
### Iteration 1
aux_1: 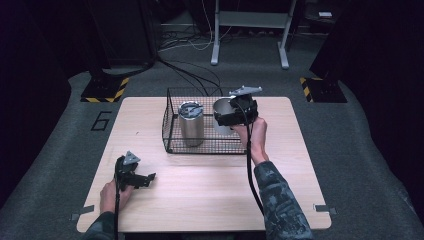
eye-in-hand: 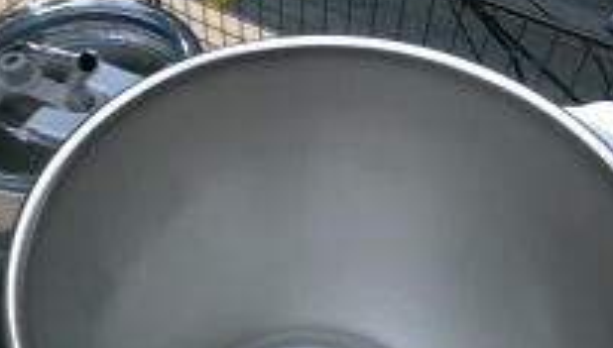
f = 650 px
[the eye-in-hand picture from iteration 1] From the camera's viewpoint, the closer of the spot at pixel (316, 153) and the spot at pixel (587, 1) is the spot at pixel (316, 153).
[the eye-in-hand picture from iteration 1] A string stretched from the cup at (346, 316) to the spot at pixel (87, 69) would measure 12.2 cm.

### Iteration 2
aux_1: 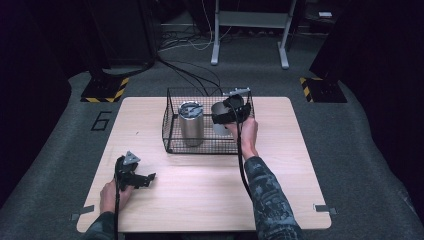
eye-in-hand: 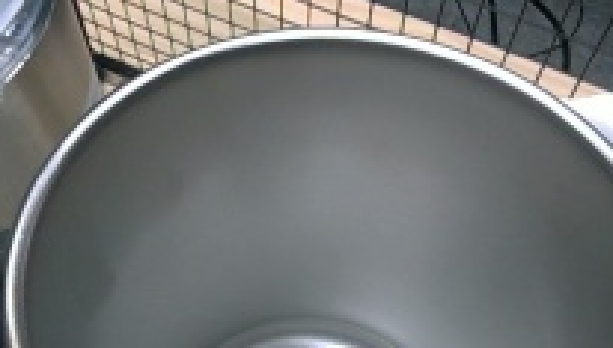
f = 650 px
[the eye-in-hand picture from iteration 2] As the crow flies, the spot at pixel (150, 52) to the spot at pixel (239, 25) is 5.4 cm.
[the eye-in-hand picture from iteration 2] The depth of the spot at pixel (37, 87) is 12.4 cm.
